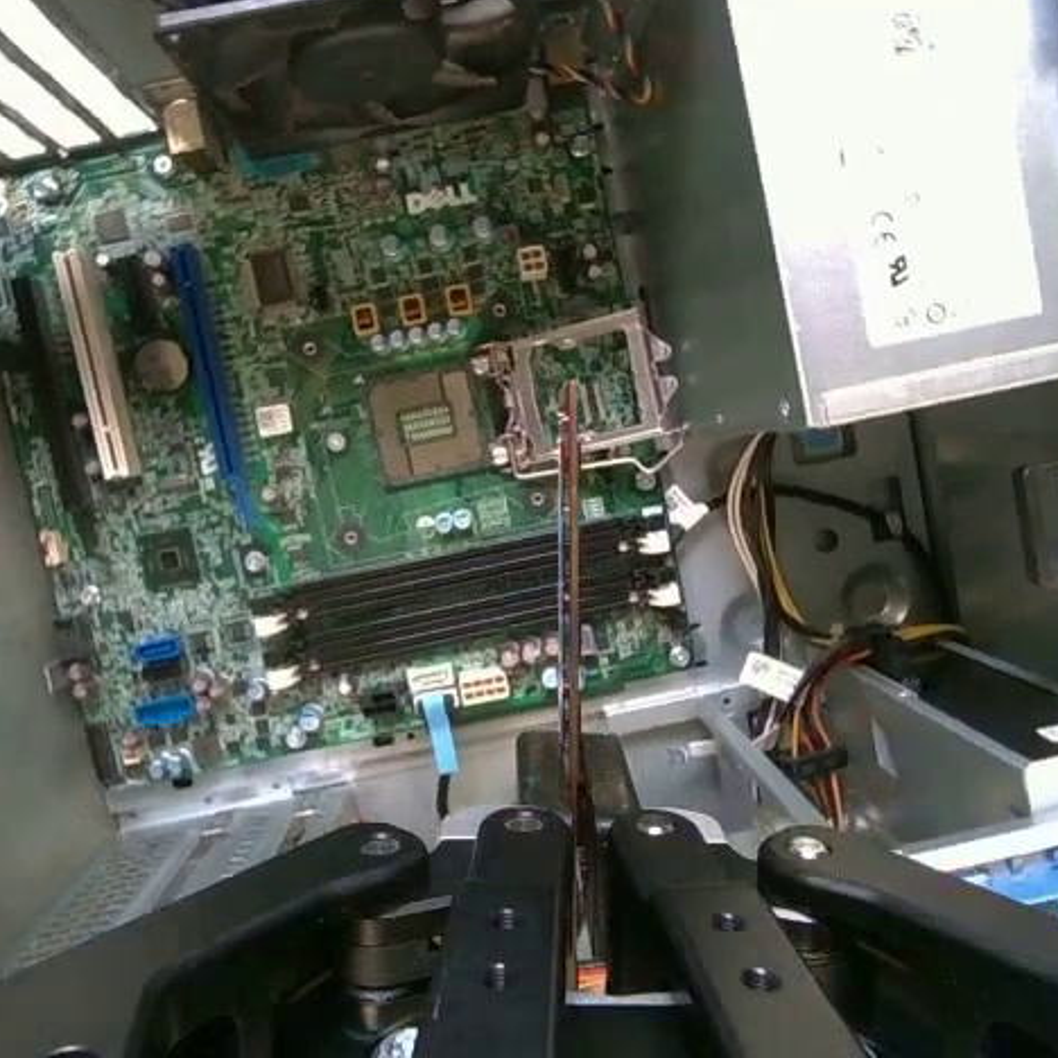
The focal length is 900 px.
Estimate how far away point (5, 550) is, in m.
0.330
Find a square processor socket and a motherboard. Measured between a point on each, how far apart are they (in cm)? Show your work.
Square processor socket: at (426, 419), depth: about 35.0 cm
Motherboard: at (285, 374), depth: about 34.8 cm
Offset across the image: about 5.7 cm
Depth offset = 35.0 - 34.8 = 0.2 cm
Straight-line distance = sqrt(offset across the image^2 + depth offset^2) = sqrt(5.7^2 + 0.2^2) = 5.7 cm
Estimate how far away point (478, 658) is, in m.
0.355
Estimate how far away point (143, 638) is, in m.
0.353
